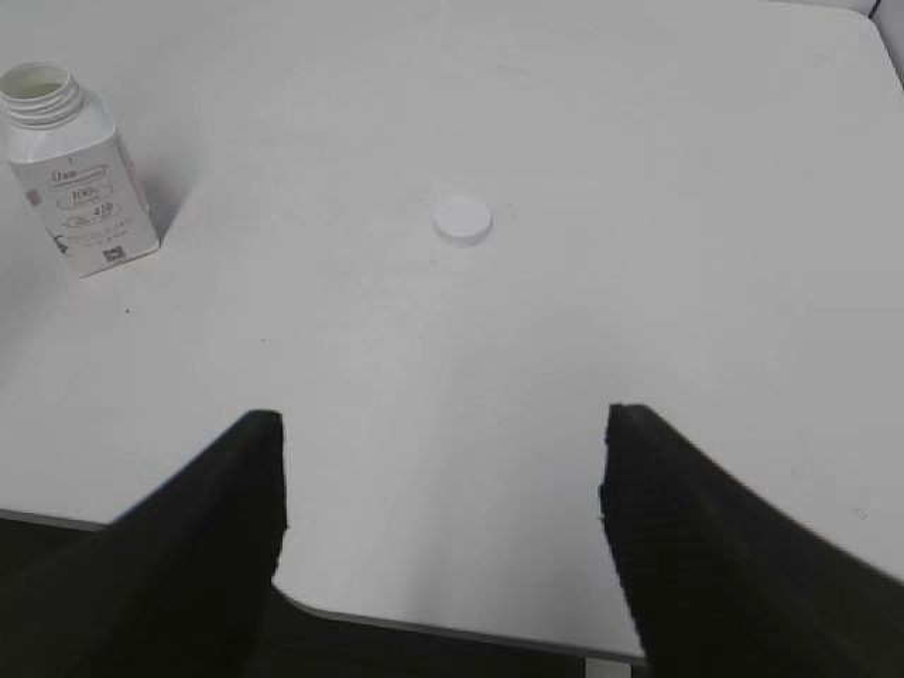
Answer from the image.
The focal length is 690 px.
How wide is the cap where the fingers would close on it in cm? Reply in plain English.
My estimate is 4 cm.
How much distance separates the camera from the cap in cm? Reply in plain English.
Estimated at 46 cm.
